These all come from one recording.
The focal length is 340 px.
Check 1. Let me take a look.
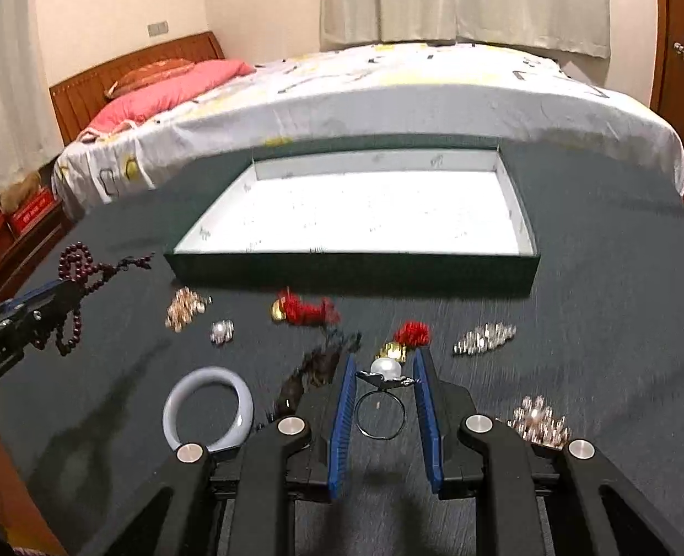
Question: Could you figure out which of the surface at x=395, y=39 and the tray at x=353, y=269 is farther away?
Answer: The surface at x=395, y=39

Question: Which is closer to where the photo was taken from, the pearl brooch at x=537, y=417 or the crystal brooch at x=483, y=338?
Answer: The pearl brooch

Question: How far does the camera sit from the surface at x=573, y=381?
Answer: Approximately 0.165 metres

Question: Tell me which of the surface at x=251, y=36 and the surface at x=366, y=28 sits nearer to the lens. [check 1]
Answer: The surface at x=366, y=28

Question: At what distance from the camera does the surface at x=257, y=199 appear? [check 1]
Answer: Approximately 0.418 metres

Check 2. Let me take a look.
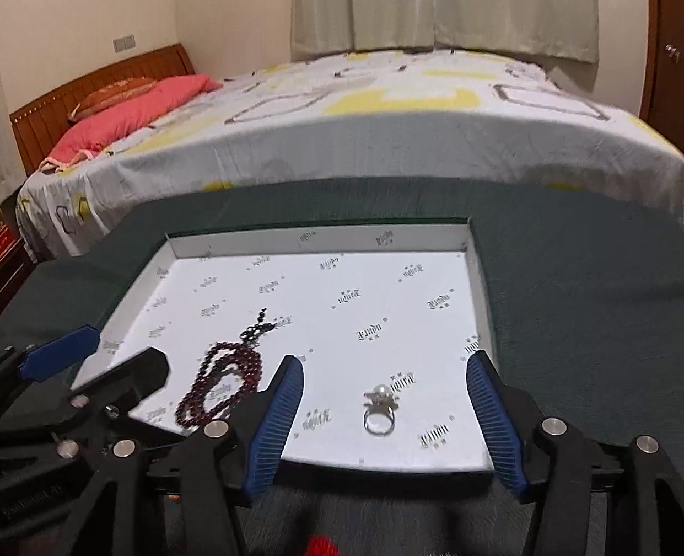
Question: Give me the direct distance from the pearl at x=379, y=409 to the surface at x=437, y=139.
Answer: Approximately 0.382 metres

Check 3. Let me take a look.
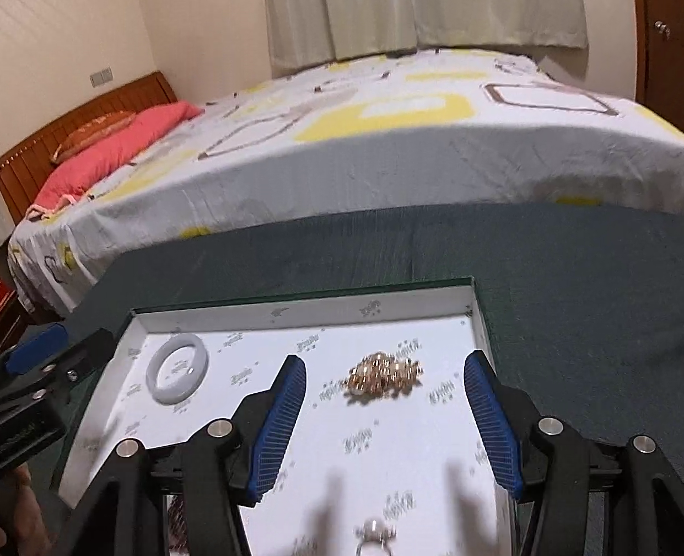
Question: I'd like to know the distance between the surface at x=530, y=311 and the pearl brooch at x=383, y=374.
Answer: Approximately 0.123 metres

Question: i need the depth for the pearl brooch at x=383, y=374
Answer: Approximately 0.208 metres

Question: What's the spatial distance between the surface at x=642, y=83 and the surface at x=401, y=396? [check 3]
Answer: Approximately 2.147 metres

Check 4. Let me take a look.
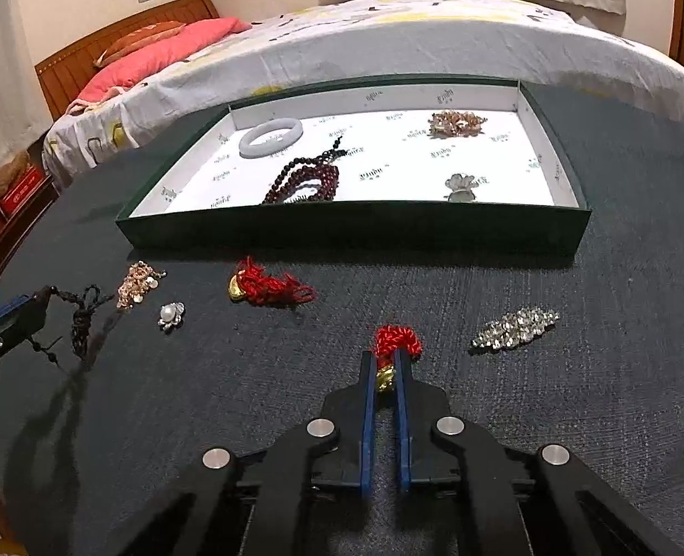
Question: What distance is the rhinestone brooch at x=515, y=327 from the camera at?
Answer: Approximately 0.135 metres

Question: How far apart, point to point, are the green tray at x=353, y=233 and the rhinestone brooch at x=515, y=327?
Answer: Approximately 0.096 metres

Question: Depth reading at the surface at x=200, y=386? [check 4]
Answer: Approximately 0.158 metres

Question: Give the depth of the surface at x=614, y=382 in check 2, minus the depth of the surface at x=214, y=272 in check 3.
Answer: -0.239 metres

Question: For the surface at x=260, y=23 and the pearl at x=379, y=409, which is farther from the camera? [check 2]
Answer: The surface at x=260, y=23

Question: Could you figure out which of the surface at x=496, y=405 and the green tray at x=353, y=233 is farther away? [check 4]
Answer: The green tray at x=353, y=233

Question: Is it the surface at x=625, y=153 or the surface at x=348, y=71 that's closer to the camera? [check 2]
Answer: The surface at x=625, y=153

